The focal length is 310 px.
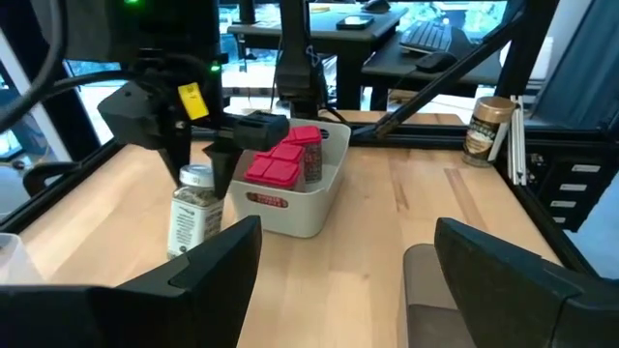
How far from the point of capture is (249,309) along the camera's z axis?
0.331 m

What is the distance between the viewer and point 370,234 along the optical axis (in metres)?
0.422

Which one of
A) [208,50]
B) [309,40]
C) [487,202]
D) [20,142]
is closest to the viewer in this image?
[208,50]

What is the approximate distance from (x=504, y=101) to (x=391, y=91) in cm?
41.7

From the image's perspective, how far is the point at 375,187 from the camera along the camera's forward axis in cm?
51.0

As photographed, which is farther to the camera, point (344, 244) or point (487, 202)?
point (487, 202)

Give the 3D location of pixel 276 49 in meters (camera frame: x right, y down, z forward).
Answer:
(-0.111, -0.389, 0.951)

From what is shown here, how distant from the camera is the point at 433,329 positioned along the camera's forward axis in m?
0.310

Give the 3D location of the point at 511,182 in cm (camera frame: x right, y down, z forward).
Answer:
(33.0, 0.8, 51.5)

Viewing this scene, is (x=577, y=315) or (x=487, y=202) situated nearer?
(x=577, y=315)

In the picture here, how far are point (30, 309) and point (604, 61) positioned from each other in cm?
303.4

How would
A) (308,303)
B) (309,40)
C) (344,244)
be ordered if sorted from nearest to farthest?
(308,303), (344,244), (309,40)

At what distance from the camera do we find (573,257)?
0.374 meters

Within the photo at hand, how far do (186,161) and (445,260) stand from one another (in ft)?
0.978

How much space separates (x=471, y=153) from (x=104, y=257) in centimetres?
58.5

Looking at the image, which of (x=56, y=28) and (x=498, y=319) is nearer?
(x=498, y=319)

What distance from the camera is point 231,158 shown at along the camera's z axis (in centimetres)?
29.7

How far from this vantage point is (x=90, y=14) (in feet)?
0.591

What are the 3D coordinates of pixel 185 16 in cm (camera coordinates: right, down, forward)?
(-9.7, -12.3, 23.7)

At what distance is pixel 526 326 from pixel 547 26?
569mm

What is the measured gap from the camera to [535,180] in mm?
612

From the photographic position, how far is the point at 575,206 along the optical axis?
619 mm
